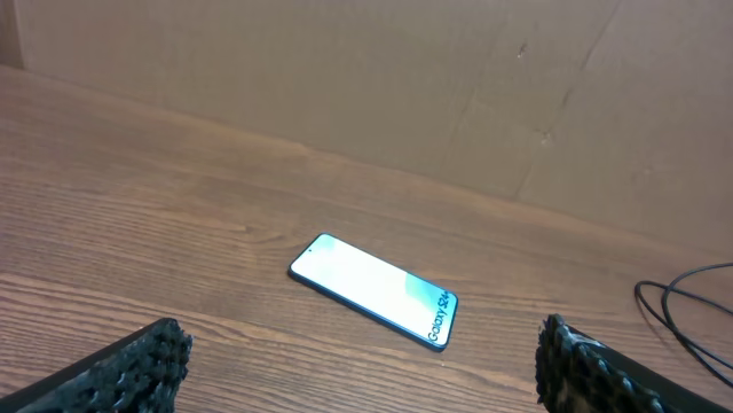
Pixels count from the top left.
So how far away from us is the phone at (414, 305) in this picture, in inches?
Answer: From the viewpoint of this photo, the phone at (414, 305) is 13.6 inches away.
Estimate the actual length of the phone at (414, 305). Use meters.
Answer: Along its longest axis, the phone at (414, 305) measures 0.157 meters.
